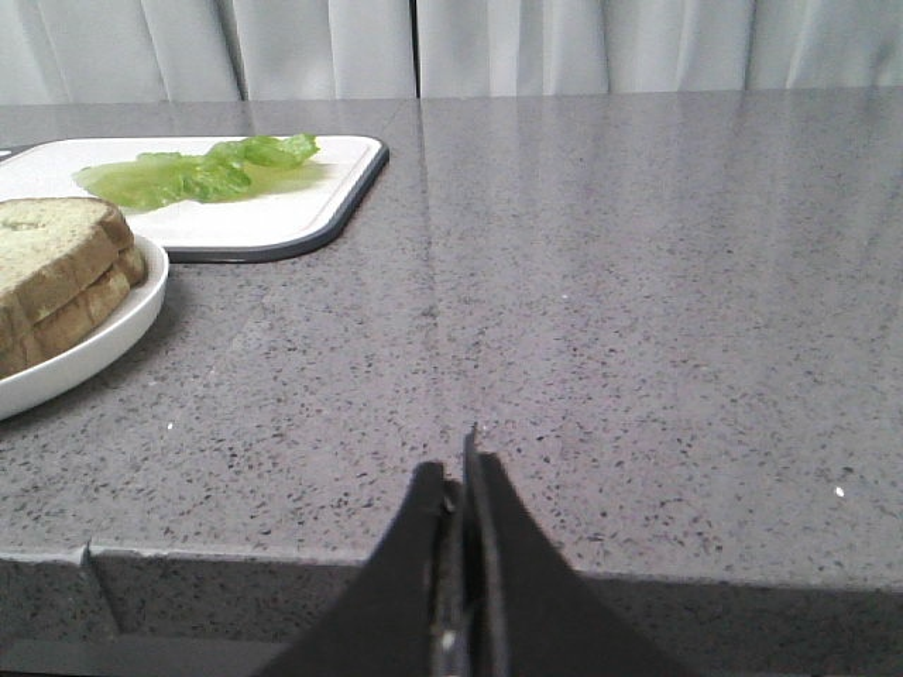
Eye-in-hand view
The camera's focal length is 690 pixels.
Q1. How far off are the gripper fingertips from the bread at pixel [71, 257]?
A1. approximately 10.0 inches

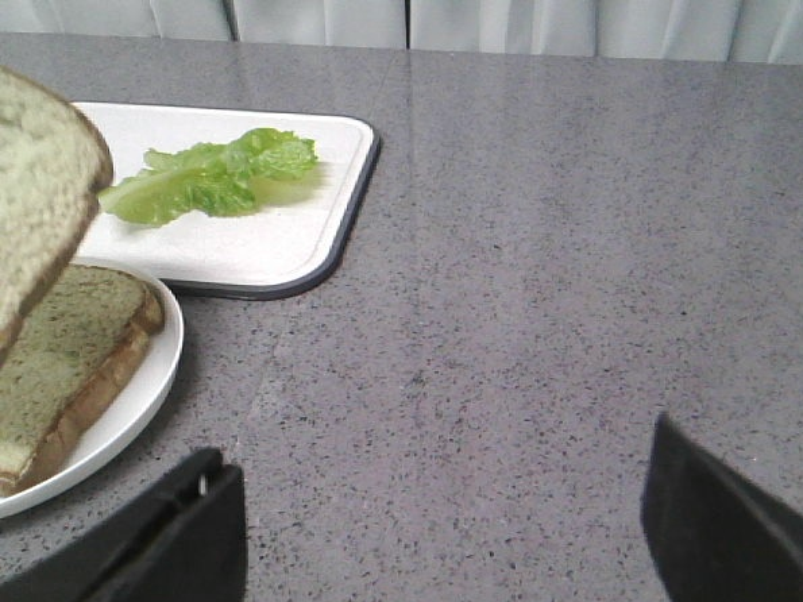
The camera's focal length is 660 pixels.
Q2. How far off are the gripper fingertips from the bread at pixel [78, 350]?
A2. approximately 11.5 inches

